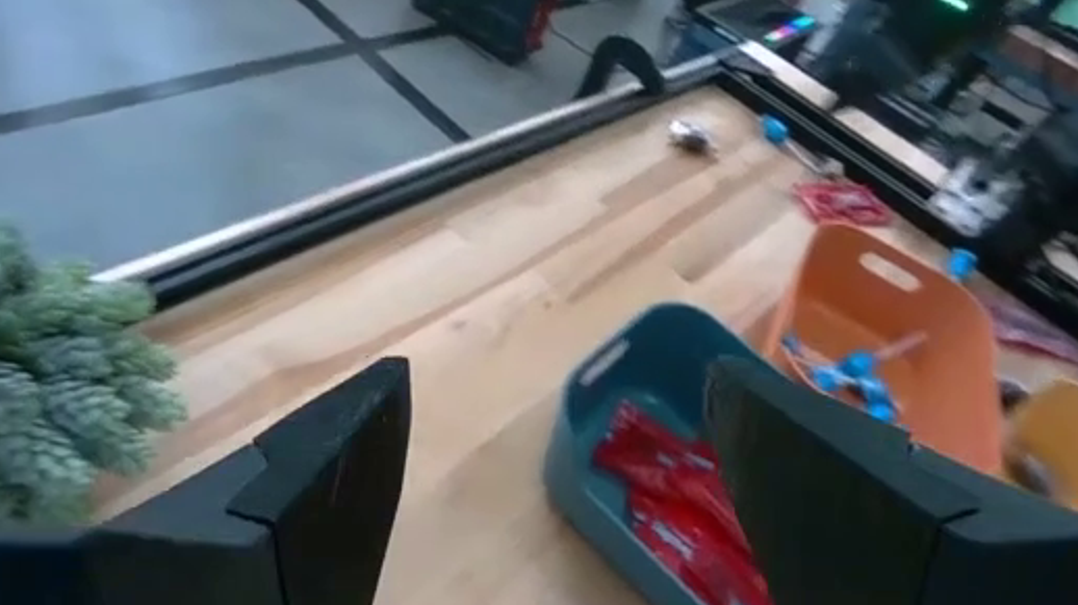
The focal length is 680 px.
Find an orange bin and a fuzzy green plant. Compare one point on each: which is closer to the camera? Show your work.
Orange bin: at (868, 300), depth: about 56.5 cm
Fuzzy green plant: at (5, 398), depth: about 23.8 cm
Comparison: 23.8 < 56.5
Answer: fuzzy green plant
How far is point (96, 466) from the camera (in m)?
0.259
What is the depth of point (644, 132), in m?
0.706
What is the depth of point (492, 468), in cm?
40.1
